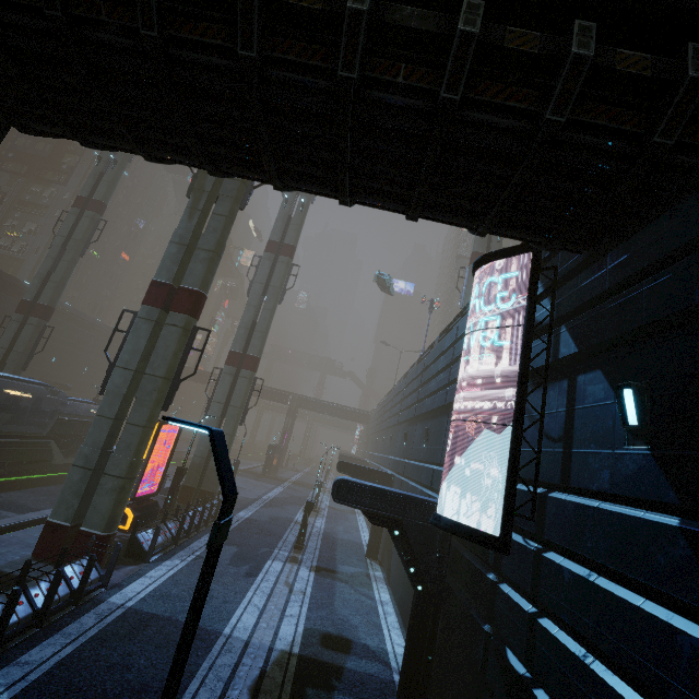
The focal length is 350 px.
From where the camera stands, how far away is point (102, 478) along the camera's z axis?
11.9m

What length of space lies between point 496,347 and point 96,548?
13663mm

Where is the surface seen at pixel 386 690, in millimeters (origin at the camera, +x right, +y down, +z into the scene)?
(972, 9064, 9281)

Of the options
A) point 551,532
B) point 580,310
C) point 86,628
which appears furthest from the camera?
point 86,628

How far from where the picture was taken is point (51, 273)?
25516 mm

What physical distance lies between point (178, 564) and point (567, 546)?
14.0m

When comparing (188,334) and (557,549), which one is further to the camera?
(188,334)

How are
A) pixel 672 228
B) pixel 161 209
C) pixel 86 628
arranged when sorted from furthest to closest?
pixel 161 209 → pixel 86 628 → pixel 672 228

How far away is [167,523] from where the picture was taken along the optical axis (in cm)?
1570

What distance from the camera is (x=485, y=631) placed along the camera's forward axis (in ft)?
22.9

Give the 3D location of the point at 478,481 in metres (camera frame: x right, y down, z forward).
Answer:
(3.34, 3.39, 9.02)

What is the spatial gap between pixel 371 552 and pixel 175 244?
19482 mm

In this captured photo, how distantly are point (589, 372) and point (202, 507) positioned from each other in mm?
20320

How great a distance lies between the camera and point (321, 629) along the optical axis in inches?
452

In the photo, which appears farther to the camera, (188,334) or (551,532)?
(188,334)

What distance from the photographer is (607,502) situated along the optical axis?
4.82 m

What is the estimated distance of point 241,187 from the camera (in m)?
15.3

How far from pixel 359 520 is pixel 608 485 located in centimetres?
2939

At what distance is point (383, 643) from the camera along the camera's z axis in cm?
1159

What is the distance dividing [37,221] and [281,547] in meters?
57.2

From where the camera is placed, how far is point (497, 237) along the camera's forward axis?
1072 inches

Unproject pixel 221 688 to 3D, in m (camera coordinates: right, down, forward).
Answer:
(-2.93, 7.74, 7.98)

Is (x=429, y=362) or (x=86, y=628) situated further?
(x=429, y=362)
